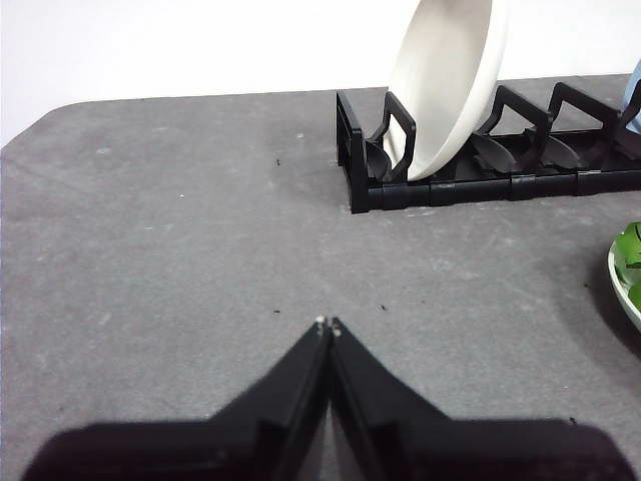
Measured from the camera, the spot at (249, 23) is 69 cm away.
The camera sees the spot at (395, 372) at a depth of 27 cm.
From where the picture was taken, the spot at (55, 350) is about 29 cm away.
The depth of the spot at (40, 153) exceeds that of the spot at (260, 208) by 12 cm.
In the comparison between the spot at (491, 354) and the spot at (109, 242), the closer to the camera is the spot at (491, 354).
